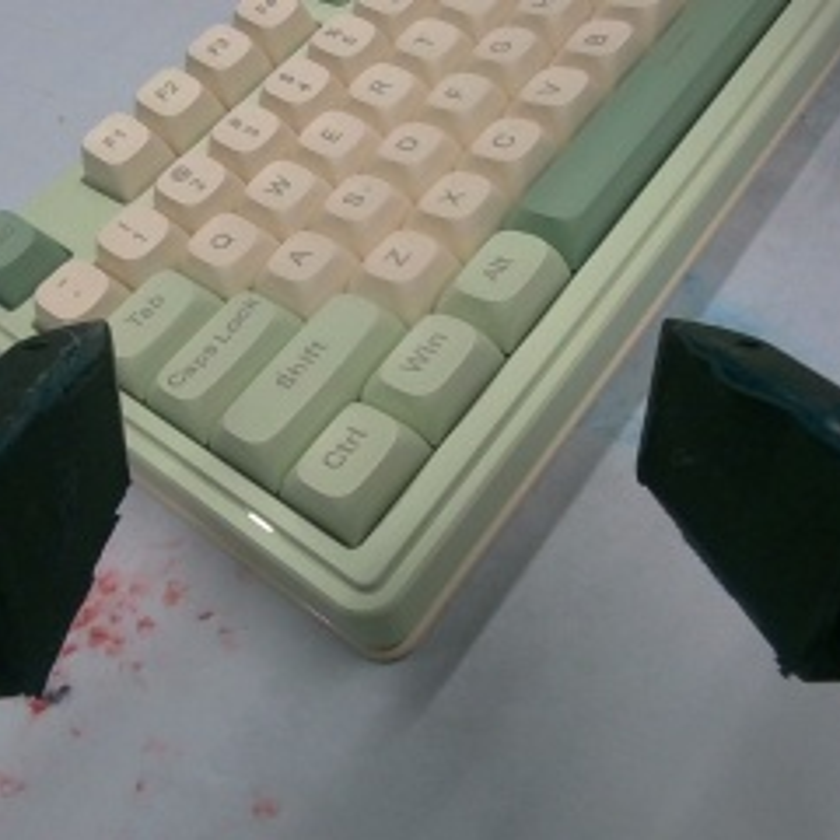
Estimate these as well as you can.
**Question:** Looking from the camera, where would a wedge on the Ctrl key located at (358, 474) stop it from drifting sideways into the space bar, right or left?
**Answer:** Right

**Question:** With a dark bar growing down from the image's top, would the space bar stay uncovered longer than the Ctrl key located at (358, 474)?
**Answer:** No

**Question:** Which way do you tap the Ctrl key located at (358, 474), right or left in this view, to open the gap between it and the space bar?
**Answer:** Left

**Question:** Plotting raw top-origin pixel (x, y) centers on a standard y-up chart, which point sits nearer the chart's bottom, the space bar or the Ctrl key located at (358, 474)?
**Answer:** The space bar

